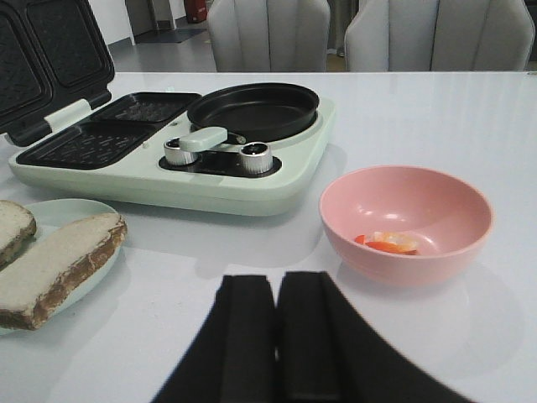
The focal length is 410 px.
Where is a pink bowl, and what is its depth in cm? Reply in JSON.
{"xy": [424, 203], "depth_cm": 38.0}
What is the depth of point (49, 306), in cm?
29.3
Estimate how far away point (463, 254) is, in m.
0.283
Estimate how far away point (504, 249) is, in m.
0.367
